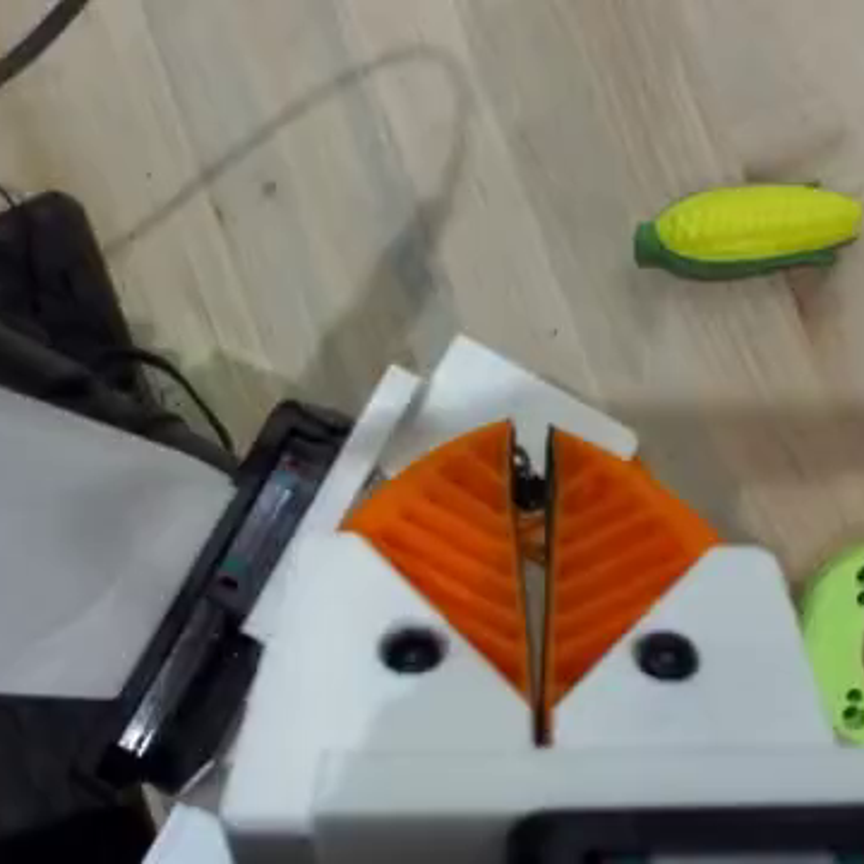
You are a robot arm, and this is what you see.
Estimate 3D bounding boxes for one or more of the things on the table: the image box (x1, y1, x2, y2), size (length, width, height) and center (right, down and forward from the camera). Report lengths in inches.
yellow toy corn: [634, 185, 864, 278], [3.4, 1.3, 1.4], [5.0, -3.1, 13.6] in

